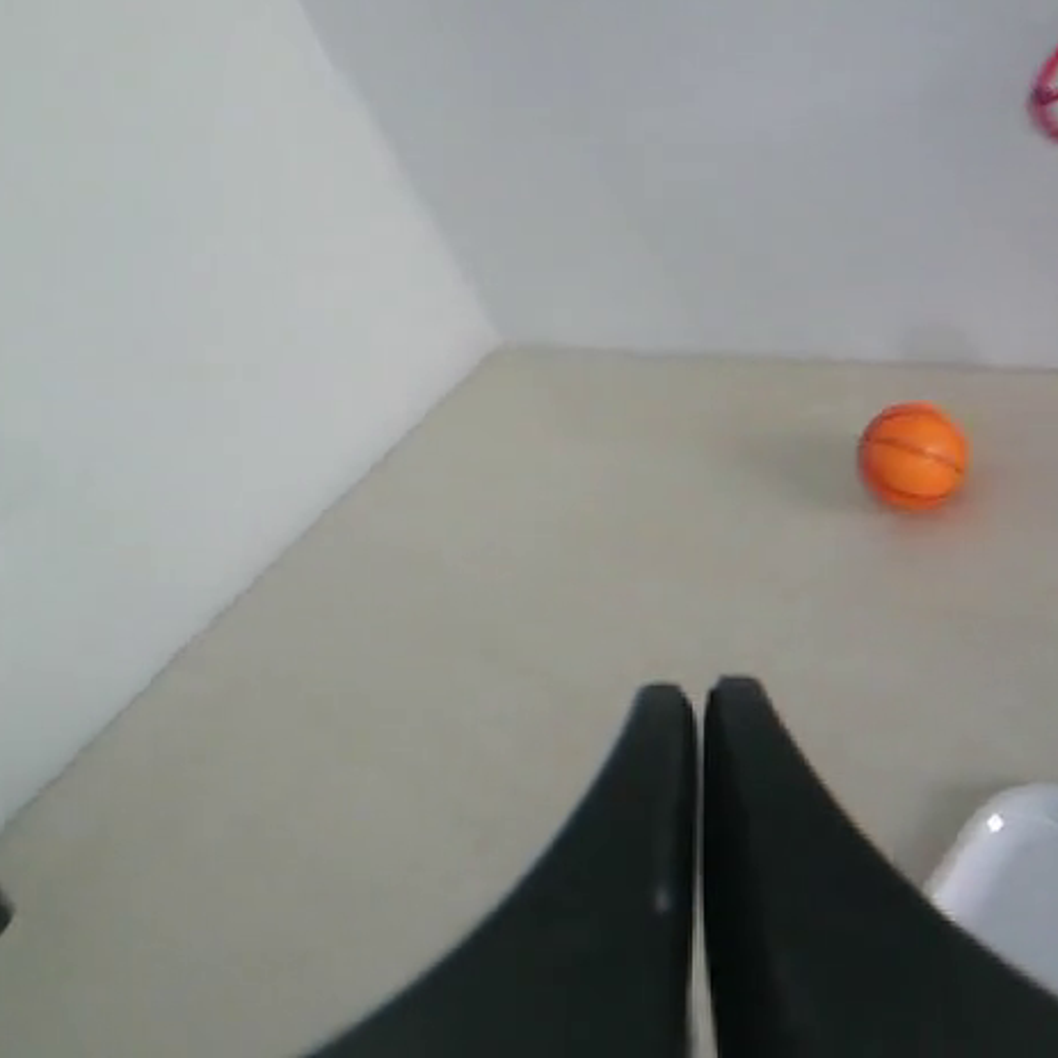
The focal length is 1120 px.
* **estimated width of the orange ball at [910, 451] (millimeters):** 61
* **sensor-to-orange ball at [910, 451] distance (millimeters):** 633
